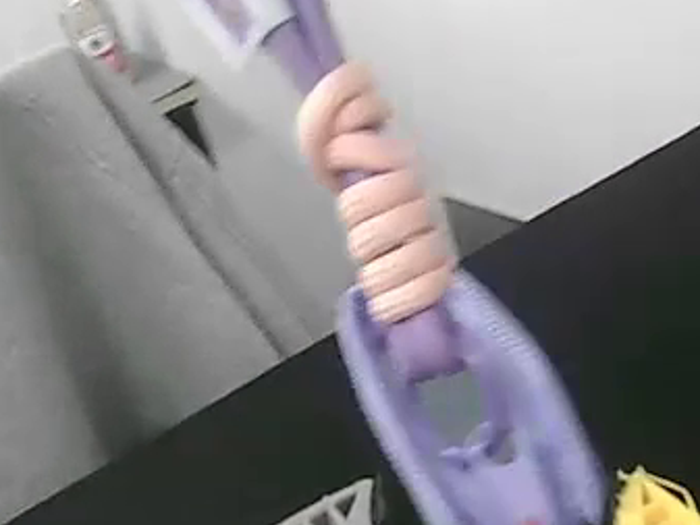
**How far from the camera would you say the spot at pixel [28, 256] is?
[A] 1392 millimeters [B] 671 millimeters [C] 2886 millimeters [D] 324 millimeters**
B

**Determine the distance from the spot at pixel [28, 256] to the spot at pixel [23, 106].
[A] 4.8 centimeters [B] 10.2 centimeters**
B

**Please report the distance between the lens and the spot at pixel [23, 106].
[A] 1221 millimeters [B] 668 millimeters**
B

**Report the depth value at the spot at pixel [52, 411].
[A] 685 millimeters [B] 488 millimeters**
A

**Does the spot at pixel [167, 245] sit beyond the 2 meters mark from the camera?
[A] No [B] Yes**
A

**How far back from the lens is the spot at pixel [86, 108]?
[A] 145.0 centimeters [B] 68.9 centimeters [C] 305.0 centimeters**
B

